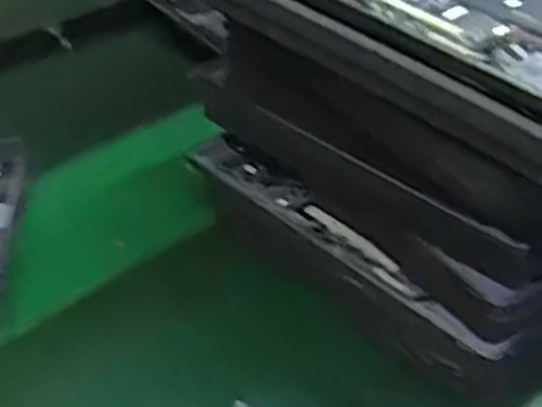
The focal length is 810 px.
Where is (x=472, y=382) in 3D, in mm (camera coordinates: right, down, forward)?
(116, 102, 463)

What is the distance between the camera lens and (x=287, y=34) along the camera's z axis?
0.41 meters

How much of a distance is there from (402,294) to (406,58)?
0.16 meters

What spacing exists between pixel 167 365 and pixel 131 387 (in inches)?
1.00

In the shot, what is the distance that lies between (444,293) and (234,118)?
182mm

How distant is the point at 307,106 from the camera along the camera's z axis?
46.0 centimetres

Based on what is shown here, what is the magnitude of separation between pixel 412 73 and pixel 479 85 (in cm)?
3.1

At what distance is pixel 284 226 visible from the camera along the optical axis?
1.712ft

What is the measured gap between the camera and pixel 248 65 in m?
0.49

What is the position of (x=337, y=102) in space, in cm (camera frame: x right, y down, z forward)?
(3.5, -5.3, 42.3)

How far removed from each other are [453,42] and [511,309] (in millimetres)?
159

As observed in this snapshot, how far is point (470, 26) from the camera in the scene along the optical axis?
40.6cm

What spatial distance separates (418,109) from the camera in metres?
0.37

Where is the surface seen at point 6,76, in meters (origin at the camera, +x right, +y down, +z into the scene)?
(-0.245, -0.118, 0.761)

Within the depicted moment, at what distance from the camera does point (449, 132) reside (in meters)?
0.36

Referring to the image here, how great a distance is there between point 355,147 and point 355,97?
54mm

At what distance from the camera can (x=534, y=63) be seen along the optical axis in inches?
14.93

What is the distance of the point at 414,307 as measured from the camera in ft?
1.56
